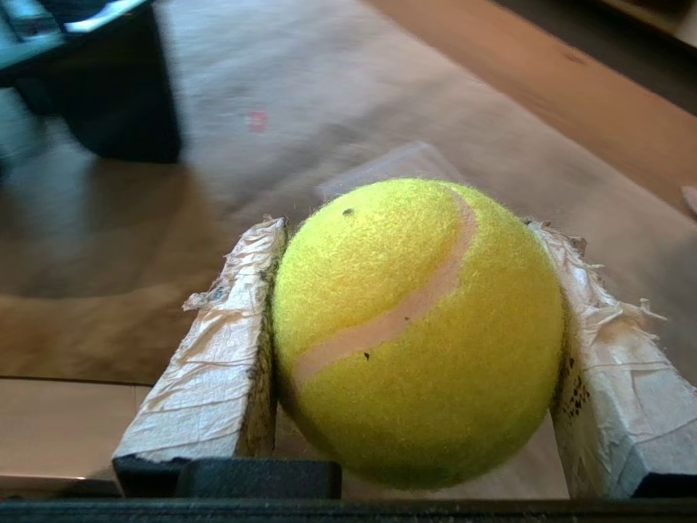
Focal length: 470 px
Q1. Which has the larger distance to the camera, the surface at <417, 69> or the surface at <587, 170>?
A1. The surface at <417, 69> is deeper.

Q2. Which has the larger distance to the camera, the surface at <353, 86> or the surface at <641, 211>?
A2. The surface at <353, 86> is deeper.

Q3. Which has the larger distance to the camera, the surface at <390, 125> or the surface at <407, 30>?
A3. The surface at <407, 30> is deeper.

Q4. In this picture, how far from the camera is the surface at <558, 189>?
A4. Its depth is about 0.929 m.

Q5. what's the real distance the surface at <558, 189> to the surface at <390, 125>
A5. About 0.381 m, straight-line.

